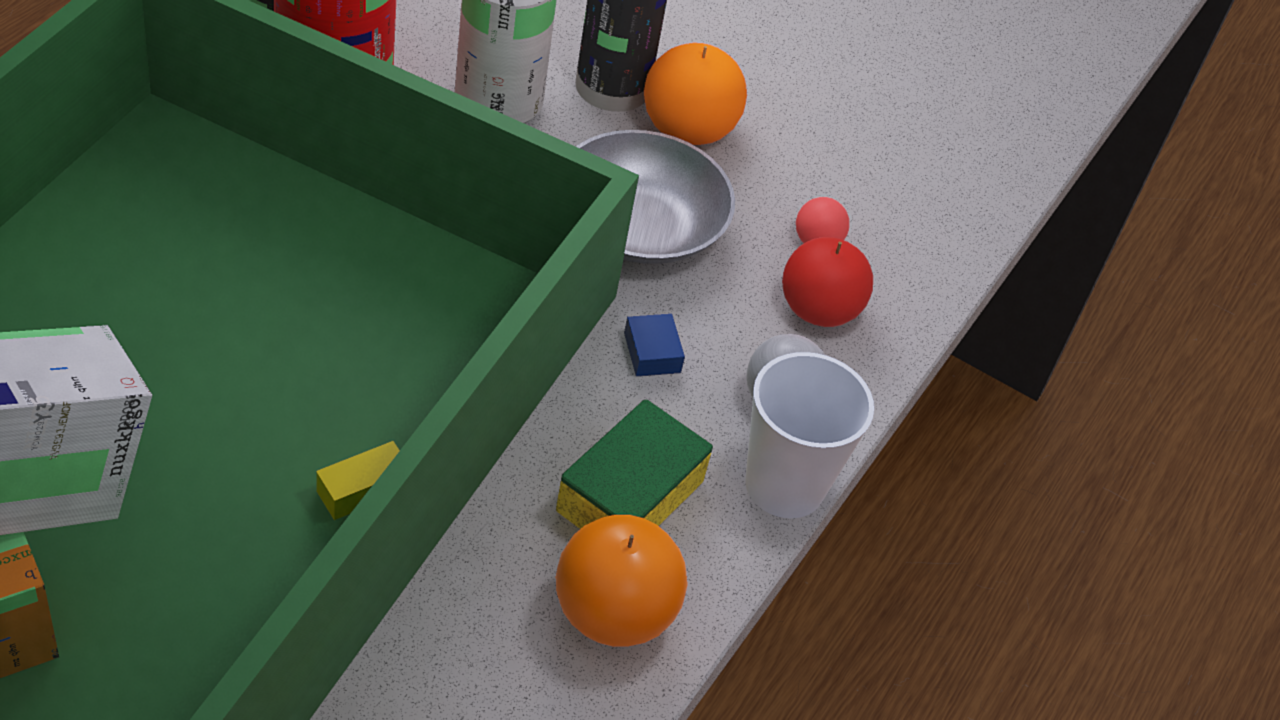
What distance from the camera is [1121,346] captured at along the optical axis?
7.657 feet

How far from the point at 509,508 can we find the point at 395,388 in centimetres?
11.9

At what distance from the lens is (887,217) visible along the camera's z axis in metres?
1.35

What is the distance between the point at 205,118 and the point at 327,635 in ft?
1.63

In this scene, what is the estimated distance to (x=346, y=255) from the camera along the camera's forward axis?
1247mm

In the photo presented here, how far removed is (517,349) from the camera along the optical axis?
108.0cm

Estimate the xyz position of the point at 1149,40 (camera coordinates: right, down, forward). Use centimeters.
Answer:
(44.4, -27.8, 154.6)

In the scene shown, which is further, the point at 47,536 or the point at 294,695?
the point at 47,536

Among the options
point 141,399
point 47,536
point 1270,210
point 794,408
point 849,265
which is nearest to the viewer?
point 141,399

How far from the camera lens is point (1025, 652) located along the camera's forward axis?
2.00m

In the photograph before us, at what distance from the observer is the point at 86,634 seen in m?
1.03

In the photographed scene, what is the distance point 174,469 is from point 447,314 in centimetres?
22.0

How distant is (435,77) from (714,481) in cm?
42.7

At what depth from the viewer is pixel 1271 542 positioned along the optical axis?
7.063ft

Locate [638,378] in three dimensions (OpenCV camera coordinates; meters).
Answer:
(-0.001, 0.013, 1.214)

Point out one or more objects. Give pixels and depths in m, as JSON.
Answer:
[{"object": "ball", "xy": [822, 220], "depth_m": 1.290}, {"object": "sponge", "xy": [635, 469], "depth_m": 1.114}]

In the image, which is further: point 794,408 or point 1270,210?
point 1270,210

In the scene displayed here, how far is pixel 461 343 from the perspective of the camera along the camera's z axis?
1209 mm
